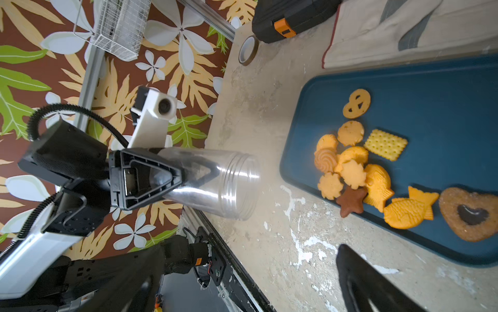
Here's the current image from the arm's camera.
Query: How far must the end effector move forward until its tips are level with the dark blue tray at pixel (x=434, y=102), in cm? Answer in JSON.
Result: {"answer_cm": 17.7}
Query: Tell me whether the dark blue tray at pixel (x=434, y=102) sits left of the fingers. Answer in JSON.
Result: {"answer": false}
